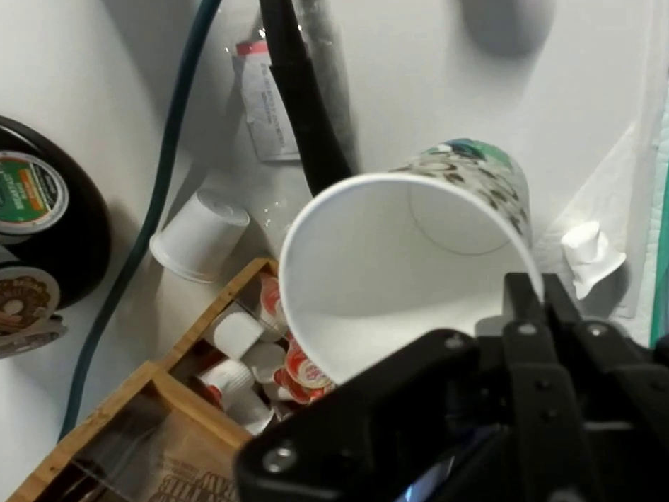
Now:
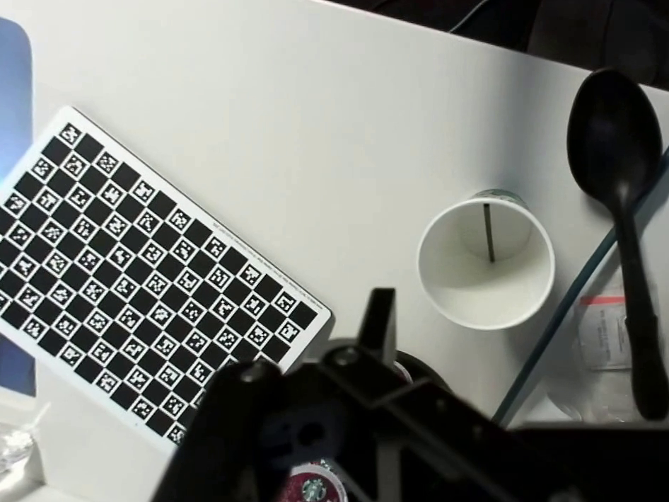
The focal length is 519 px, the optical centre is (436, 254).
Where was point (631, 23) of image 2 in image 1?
out of view
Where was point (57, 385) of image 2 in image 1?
out of view
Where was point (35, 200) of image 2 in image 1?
out of view
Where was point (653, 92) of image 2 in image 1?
out of view
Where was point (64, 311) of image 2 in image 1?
out of view
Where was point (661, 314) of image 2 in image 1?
[349, 80]
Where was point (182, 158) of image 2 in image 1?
out of view
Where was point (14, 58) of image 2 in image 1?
out of view
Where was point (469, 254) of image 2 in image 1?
out of view
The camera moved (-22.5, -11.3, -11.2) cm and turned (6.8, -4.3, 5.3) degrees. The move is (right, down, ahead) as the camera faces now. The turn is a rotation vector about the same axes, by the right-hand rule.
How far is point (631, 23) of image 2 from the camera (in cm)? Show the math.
In image 1: out of view, so can't triangulate
Estimated depth ≈ 113.3 cm
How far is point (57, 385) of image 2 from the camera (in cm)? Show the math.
In image 1: out of view, so can't triangulate
Estimated depth ≈ 57.4 cm
